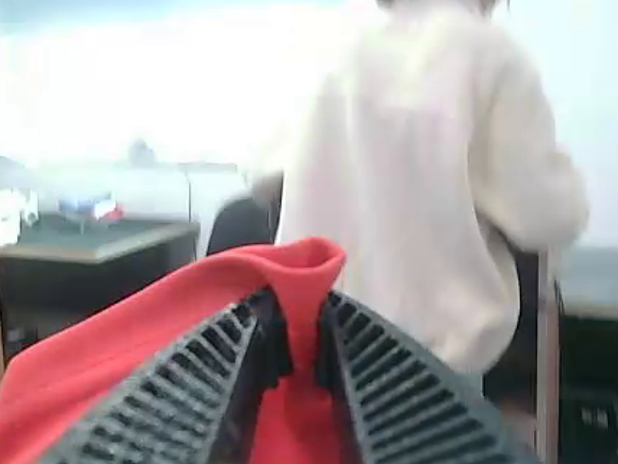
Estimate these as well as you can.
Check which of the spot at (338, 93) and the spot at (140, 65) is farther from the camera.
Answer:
The spot at (140, 65), by depth.
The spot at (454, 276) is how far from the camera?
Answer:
About 0.72 m.
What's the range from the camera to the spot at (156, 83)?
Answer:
2.26 m.
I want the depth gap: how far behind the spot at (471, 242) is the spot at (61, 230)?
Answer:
The spot at (61, 230) is farther by 1.47 m.
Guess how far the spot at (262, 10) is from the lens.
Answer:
I'd estimate 2.01 m.
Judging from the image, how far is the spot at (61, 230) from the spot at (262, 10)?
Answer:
0.97 m
